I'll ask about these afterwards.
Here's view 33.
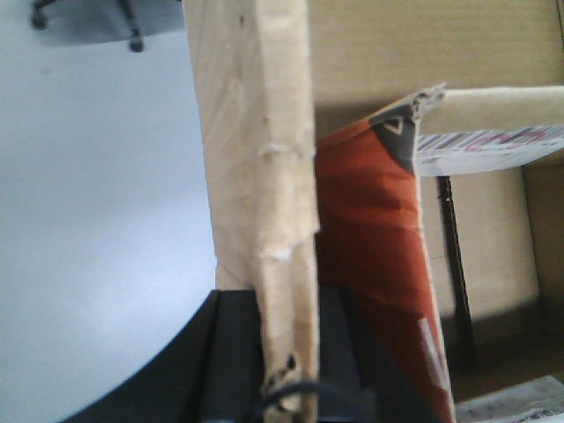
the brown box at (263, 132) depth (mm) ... 92
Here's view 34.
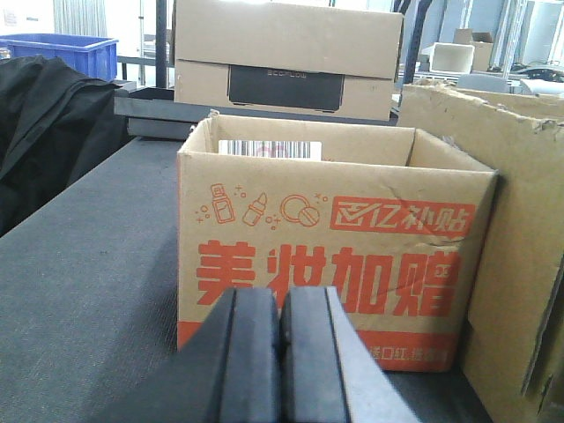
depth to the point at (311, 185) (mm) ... 260
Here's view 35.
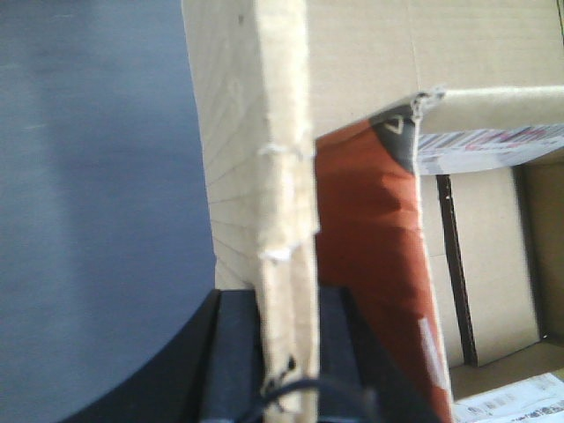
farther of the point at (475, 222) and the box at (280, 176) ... point at (475, 222)
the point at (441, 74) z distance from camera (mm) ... 303
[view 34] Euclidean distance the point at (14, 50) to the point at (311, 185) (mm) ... 1366
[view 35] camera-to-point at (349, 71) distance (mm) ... 288
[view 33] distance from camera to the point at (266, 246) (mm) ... 91
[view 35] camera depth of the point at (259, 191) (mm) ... 85
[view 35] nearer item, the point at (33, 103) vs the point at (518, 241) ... point at (518, 241)
